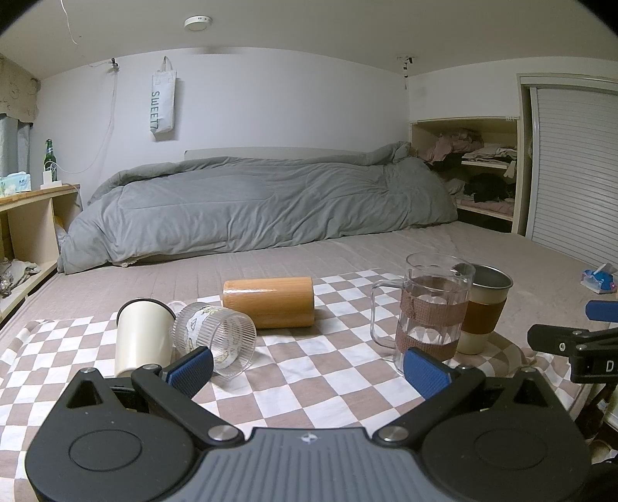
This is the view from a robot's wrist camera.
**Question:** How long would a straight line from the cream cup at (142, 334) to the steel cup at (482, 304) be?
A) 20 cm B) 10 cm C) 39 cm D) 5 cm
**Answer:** C) 39 cm

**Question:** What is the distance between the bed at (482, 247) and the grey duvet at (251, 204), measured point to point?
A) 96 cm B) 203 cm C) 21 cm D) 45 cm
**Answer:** A) 96 cm

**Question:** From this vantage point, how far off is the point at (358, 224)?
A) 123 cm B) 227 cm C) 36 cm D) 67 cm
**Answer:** A) 123 cm

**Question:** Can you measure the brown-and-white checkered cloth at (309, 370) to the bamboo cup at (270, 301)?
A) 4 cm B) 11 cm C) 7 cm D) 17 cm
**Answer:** B) 11 cm

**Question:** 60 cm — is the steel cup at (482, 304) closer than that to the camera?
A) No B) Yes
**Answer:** B) Yes

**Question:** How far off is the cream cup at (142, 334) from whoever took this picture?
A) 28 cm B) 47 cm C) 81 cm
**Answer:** A) 28 cm

